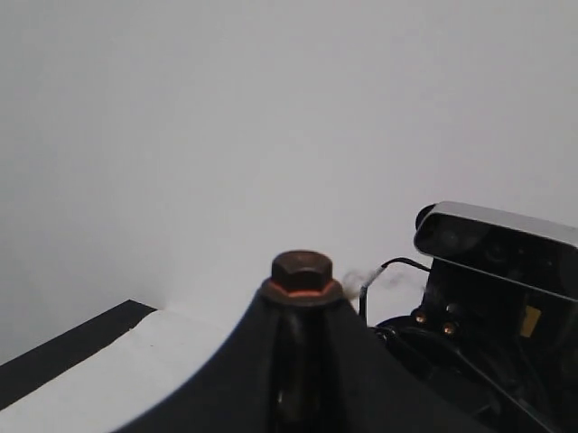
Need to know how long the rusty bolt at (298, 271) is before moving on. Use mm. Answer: 13 millimeters
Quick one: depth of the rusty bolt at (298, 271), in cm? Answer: 9.7 centimeters
